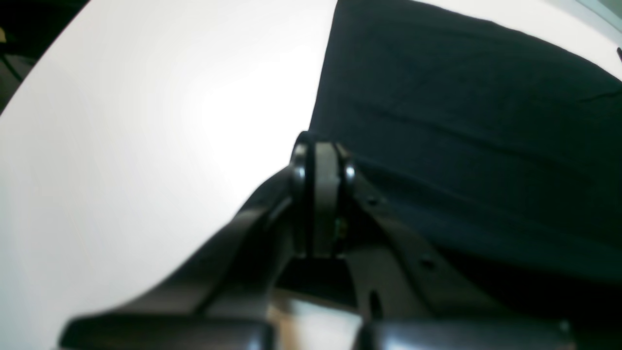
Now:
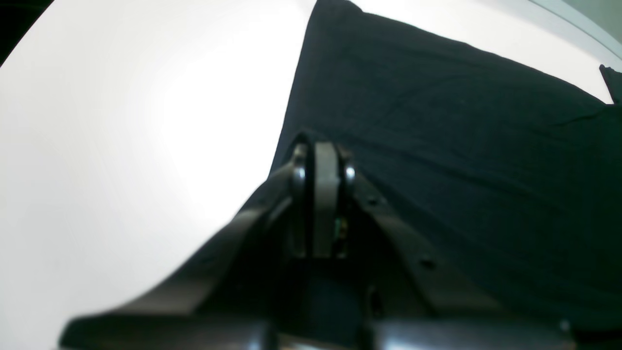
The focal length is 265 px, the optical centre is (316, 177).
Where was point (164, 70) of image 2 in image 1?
[205, 55]
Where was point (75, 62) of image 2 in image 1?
[128, 51]
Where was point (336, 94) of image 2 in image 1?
[364, 72]
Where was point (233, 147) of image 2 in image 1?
[270, 122]
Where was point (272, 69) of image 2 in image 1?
[303, 52]
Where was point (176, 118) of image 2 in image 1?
[218, 97]
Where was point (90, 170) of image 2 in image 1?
[146, 143]
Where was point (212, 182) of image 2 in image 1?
[253, 153]
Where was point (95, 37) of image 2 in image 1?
[144, 28]
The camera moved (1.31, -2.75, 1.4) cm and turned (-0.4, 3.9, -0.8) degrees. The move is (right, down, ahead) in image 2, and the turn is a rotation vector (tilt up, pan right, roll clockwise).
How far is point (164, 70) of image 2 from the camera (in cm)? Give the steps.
Match in image 1: (205, 55)
Lens distortion: small
Without the rotation = (205, 55) rotated by (0.4, -3.9, 0.8) degrees = (185, 47)
Shift in y = 47 - 70 = -23 px
Pixels from centre = 47 - 177 = -130 px
Depth = (focal length × move down - pixels from centre × move ahead) / shift = (265 × (-2.75) - (-130) × 1.4) / (-23) = (-728.75 - (-182)) / (-23) = -546.75 / (-23) = 23.8 cm
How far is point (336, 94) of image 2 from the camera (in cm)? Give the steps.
Match in image 1: (364, 72)
Lens distortion: small
Without the rotation = (364, 72) rotated by (0.4, -3.9, 0.8) degrees = (347, 71)
Shift in y = 71 - 94 = -23 px
Pixels from centre = 71 - 177 = -106 px
Depth = (focal length × move down - pixels from centre × move ahead) / shift = (265 × (-2.75) - (-106) × 1.4) / (-23) = (-728.75 - (-148.4)) / (-23) = -580.35 / (-23) = 25.2 cm
